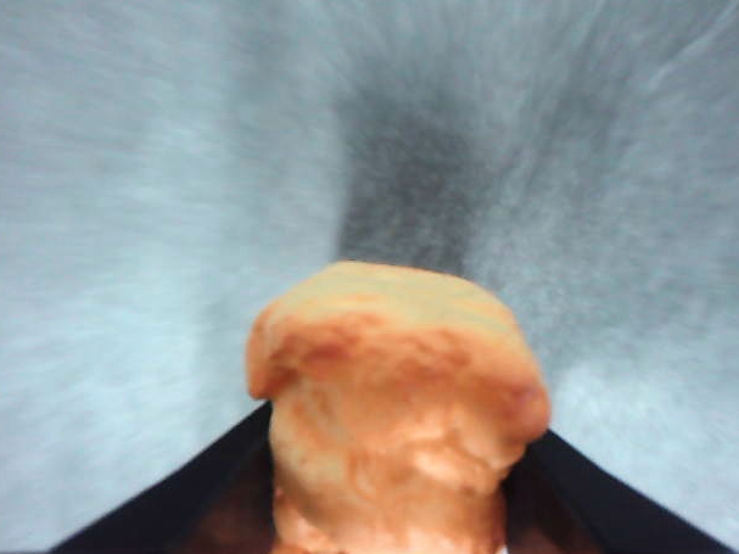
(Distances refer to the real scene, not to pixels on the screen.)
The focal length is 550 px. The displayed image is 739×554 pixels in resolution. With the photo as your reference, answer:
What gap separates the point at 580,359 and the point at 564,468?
53 millimetres

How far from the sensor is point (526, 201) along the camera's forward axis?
121 mm

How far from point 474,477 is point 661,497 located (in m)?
0.087

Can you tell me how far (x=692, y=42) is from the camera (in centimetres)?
10.5

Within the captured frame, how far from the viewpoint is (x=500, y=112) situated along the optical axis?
11.5cm

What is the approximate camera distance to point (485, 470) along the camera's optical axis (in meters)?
0.085

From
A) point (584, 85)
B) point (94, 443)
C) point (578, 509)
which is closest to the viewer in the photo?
point (578, 509)

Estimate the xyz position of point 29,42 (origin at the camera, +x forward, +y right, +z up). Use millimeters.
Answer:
(126, -77, 53)

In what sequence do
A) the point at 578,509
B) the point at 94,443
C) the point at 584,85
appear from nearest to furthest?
the point at 578,509 < the point at 584,85 < the point at 94,443

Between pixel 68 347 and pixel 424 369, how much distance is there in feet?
0.381

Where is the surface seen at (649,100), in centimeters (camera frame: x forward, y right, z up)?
(11.0, 5.7, 3.6)

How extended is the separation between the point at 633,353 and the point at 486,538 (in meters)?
0.066

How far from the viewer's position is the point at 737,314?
122 mm

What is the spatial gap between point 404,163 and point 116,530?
8.7 centimetres

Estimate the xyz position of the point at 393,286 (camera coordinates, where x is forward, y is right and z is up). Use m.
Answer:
(0.101, 0.004, -0.002)

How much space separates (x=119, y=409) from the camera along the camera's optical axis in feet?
0.527

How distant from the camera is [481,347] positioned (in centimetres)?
8.7

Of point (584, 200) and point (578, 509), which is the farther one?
point (584, 200)

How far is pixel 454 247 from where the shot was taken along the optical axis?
0.127 m

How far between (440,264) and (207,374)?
71 millimetres

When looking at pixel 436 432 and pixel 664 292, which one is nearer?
pixel 436 432

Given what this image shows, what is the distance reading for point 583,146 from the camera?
11.5 centimetres

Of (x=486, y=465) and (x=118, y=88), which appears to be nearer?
(x=486, y=465)
